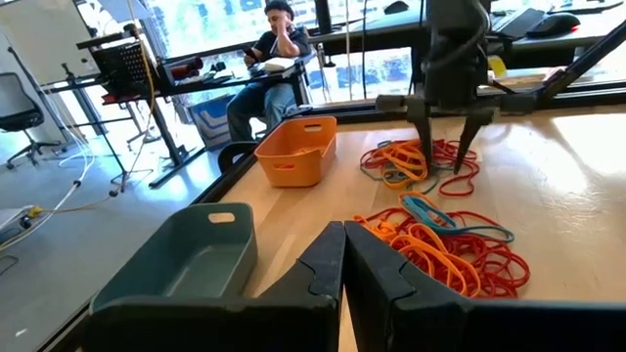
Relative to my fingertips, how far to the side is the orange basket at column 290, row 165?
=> About 4.9 cm left, I think.
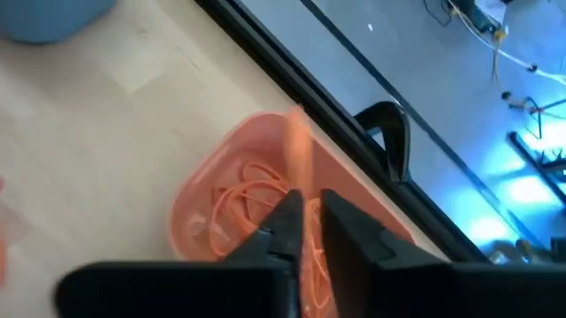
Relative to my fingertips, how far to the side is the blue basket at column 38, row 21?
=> About 15.3 cm left, I think.
